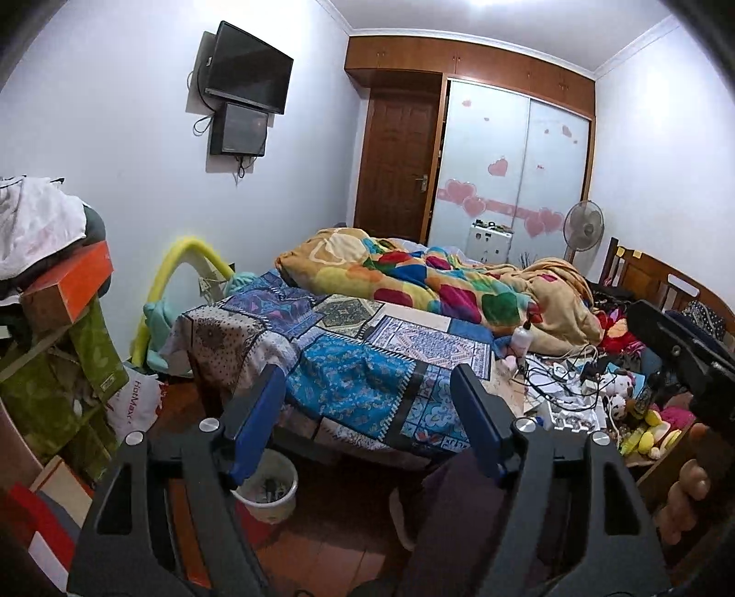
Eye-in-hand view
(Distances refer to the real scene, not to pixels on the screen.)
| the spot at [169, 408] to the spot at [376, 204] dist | 118 in. |
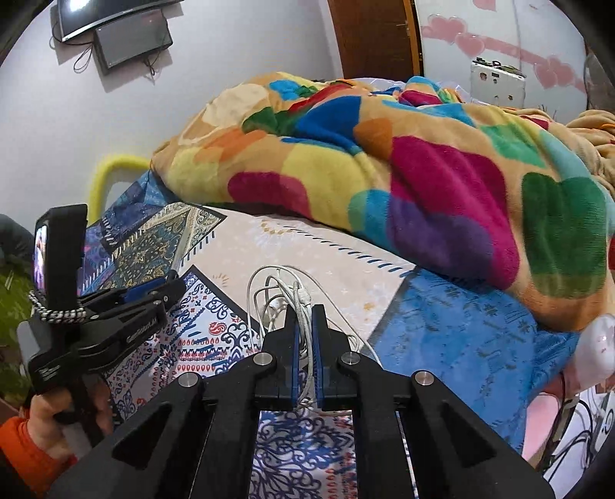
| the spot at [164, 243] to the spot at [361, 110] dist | 13 in. |
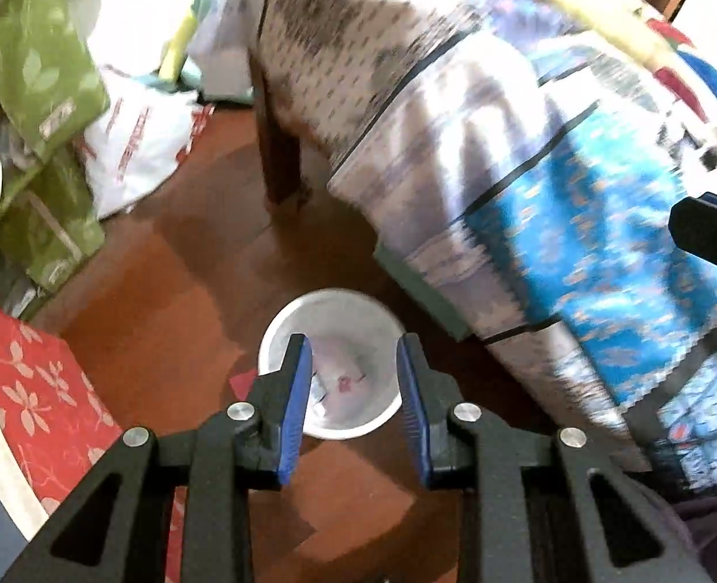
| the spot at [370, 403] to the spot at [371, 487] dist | 6 in. |
